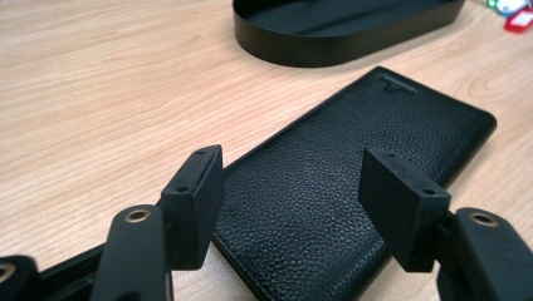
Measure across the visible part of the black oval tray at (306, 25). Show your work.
Physical span ~ 20.3 cm
Edges: (235, 33), (424, 33)
Span in pixels = 424 - 235 = 189 px
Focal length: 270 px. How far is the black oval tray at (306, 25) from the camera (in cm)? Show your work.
Distance = focal length * physical span / span in pixels = 270 * 20.3 / 189 = 29.0 cm
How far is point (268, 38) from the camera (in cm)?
24.1
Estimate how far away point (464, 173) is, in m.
0.173
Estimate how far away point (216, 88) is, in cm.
23.2
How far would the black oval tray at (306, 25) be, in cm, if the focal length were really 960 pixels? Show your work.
Distance = focal length * physical span / span in pixels = 960 * 20.3 / 189 = 103.1 cm
